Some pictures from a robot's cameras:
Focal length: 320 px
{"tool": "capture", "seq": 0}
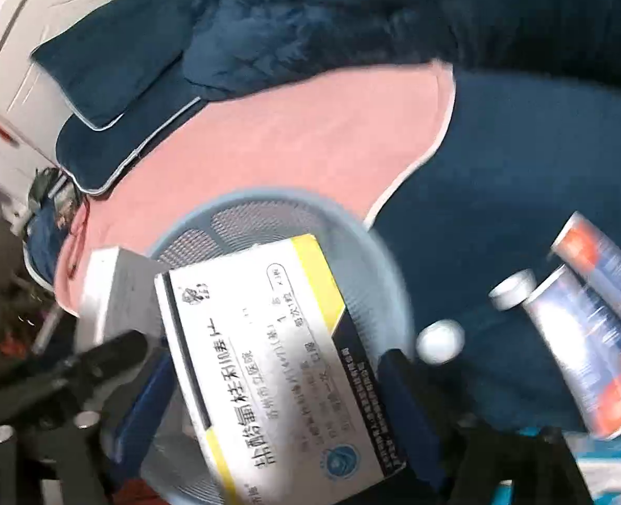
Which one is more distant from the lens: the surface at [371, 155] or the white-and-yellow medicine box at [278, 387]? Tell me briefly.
The surface at [371, 155] is further.
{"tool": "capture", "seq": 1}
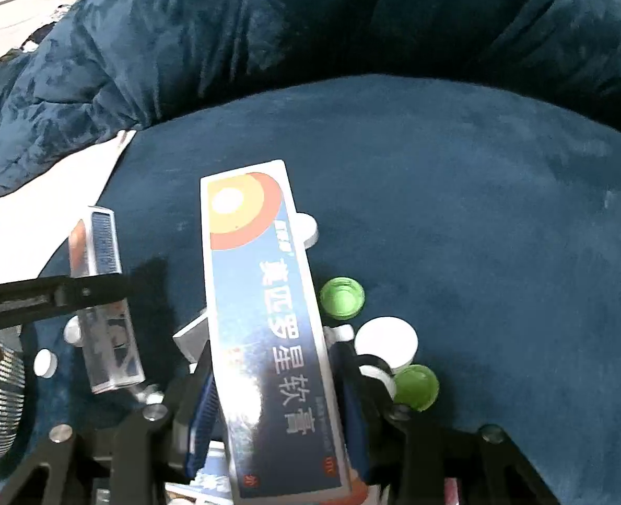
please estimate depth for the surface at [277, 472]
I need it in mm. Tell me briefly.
Estimated at 78 mm.
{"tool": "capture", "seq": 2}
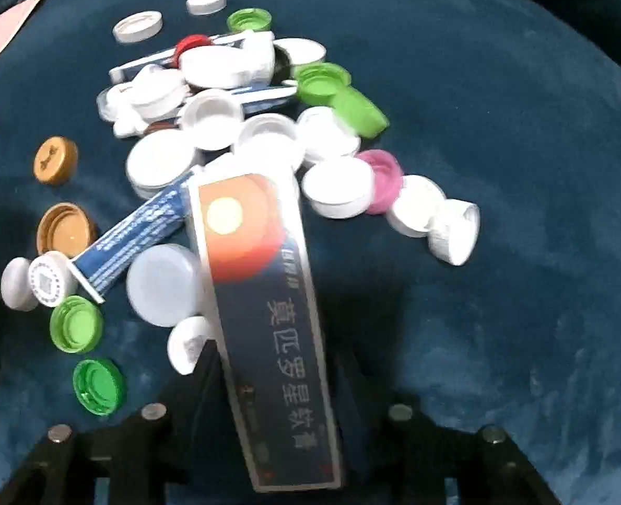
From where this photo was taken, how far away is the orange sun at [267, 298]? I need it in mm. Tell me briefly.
Roughly 100 mm.
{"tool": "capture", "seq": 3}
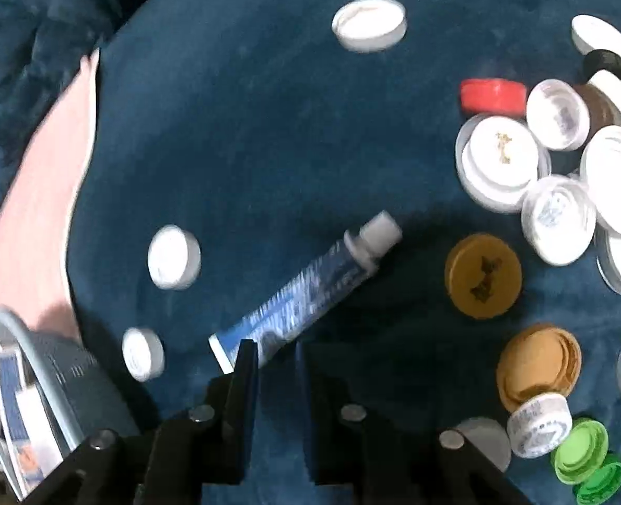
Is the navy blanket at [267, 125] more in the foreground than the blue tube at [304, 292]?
No
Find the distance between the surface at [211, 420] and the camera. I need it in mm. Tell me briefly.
About 70 mm.
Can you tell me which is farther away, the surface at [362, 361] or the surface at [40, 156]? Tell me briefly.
The surface at [40, 156] sits farther back.
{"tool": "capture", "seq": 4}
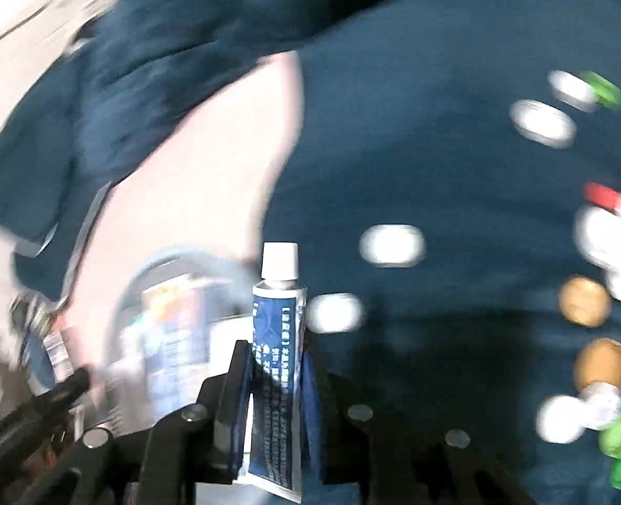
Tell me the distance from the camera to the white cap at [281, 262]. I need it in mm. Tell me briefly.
It's 108 mm away.
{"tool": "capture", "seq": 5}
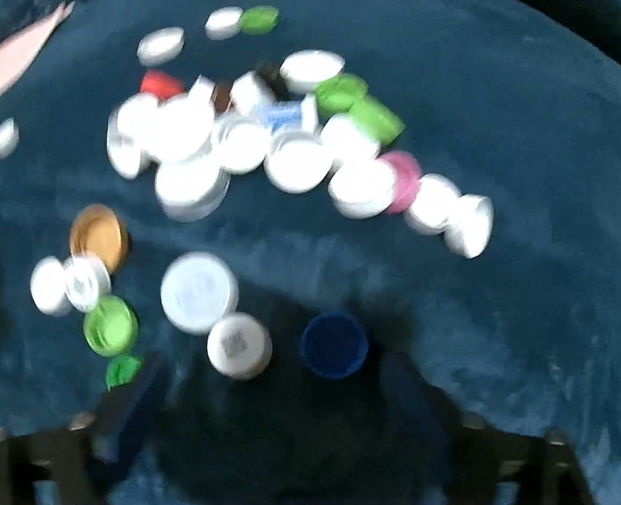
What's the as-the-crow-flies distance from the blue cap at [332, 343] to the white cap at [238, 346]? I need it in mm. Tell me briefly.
approx 43 mm
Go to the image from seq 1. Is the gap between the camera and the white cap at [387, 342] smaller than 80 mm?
No
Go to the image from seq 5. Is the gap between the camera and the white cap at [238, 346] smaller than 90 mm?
No
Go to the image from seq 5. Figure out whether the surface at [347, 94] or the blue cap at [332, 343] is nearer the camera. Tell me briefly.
The nearer one is the blue cap at [332, 343].
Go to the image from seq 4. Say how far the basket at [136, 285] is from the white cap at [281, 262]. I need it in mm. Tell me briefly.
It comes to 255 mm.
